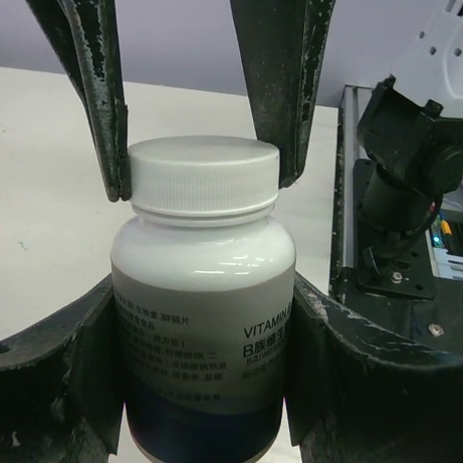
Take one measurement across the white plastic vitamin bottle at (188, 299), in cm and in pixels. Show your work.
True span ≈ 4.3 cm
Edge pixels: (116, 299), (290, 299)
Span in the image = 290 - 116 = 174 px
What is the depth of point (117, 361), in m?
0.11
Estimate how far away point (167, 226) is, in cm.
8.7
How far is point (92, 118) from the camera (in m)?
0.08
